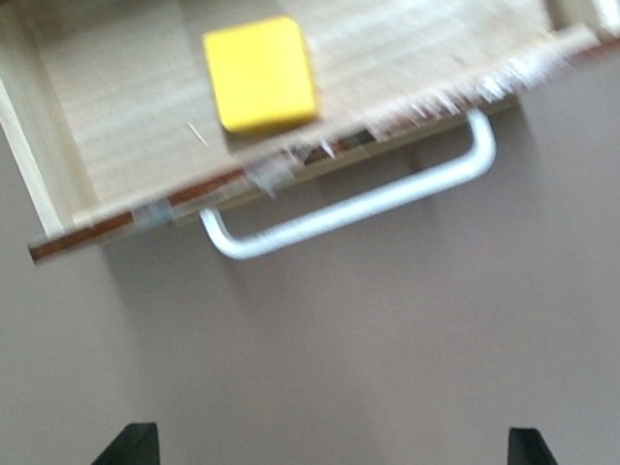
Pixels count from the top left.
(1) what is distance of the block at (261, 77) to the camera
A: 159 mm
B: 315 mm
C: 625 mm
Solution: B
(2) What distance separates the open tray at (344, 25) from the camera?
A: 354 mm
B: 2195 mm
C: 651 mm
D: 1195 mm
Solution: A
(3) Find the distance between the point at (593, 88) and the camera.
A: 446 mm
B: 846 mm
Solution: A
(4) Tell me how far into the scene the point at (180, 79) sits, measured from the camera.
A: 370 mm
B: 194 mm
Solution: A
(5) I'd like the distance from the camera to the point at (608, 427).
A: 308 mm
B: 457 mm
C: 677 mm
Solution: B
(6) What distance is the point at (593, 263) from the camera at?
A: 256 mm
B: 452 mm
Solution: B
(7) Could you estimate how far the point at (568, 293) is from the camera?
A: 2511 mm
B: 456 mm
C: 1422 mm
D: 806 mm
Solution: B
